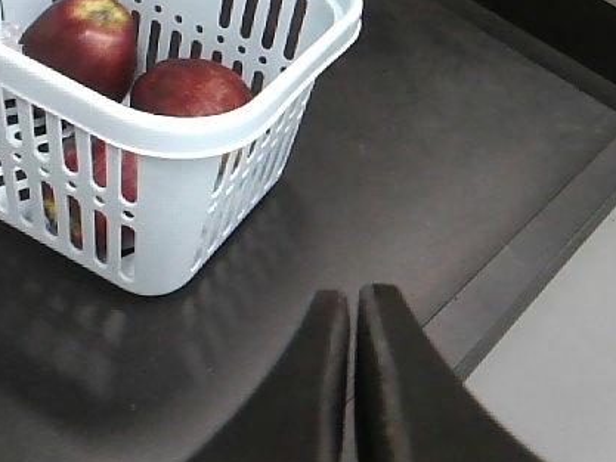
[request] Can you tell how far the spot at <53, 256> is from the camera?
A: 81.4 cm B: 152.7 cm C: 23.1 cm D: 43.4 cm
[reply] D
[request] Can you tell how far the spot at <200, 52> is from the camera?
A: 50.9 cm B: 97.6 cm C: 187.1 cm
[reply] A
[request] Can you tell how far the spot at <368, 260> is from the camera?
A: 30.1 cm B: 77.7 cm C: 48.4 cm D: 18.8 cm
[reply] C
[request] Can you tell how far the spot at <321, 98> is from the camera?
A: 503.8 cm B: 120.4 cm C: 246.3 cm D: 58.8 cm
[reply] D
[request] Can you tell how far the spot at <284, 371> is from the camera?
A: 4.6 cm B: 9.2 cm C: 18.2 cm
[reply] B
